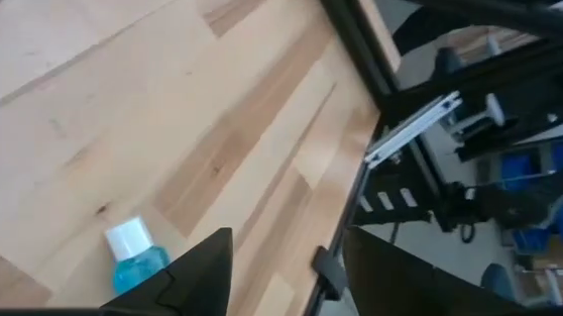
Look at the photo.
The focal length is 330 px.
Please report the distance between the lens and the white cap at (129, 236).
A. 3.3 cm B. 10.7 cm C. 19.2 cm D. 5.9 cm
C.

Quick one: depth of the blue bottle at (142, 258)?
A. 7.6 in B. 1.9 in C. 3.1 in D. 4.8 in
A.

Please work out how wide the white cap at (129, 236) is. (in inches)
0.9 in

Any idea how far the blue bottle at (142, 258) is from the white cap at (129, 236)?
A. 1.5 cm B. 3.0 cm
A.

